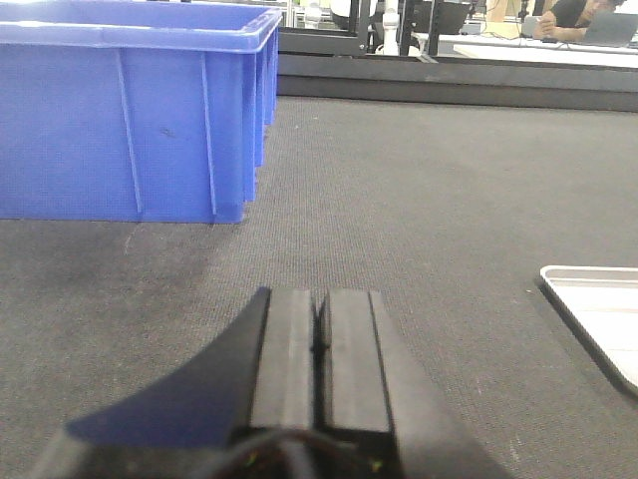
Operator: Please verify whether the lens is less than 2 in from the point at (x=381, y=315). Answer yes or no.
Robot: no
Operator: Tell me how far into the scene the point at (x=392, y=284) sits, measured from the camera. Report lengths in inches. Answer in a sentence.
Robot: The camera is separated from the point at (x=392, y=284) by 15.0 in.
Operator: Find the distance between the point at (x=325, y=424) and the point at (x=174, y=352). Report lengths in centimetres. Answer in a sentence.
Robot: A straight line from the point at (x=325, y=424) to the point at (x=174, y=352) would be 24.9 cm long.
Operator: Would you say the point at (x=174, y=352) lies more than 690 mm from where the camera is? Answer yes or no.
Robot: no
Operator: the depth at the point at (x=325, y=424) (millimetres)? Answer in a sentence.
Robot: The distance between the lens and the point at (x=325, y=424) is 72 mm.
